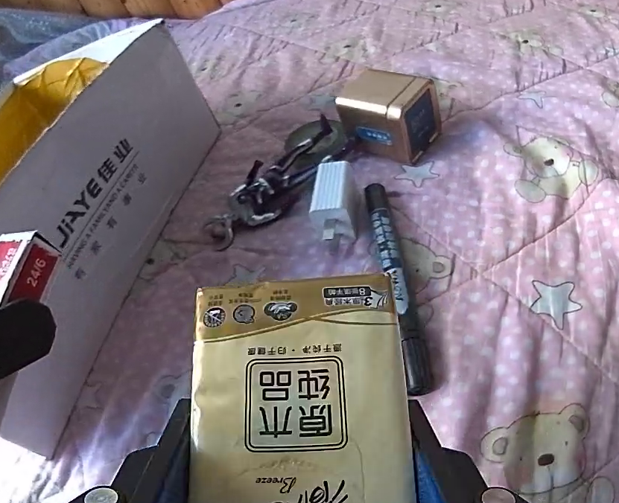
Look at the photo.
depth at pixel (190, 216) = 33 centimetres
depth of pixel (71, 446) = 23 centimetres
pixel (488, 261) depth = 24 centimetres
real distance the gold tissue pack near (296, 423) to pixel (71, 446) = 21 centimetres
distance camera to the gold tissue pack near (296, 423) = 10 centimetres
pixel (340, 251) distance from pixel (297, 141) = 11 centimetres
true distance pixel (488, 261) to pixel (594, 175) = 9 centimetres
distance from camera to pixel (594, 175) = 24 centimetres
